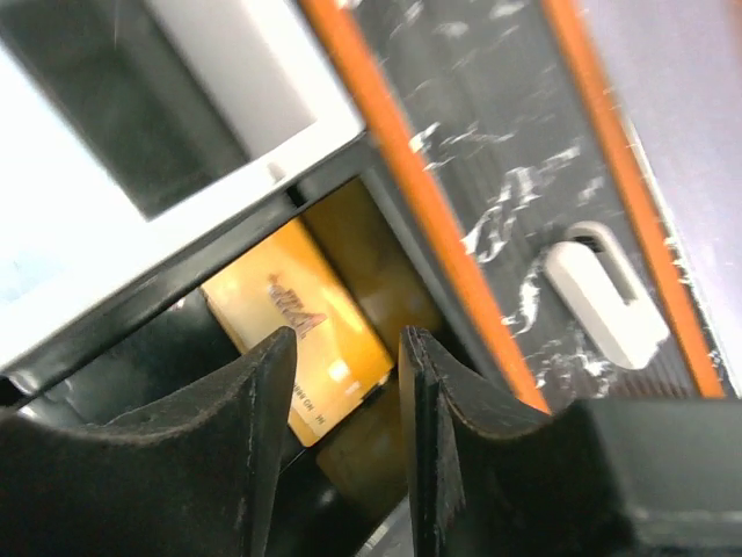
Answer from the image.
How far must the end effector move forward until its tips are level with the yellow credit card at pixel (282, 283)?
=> 0.05 m
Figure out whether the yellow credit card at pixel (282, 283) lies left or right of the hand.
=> left
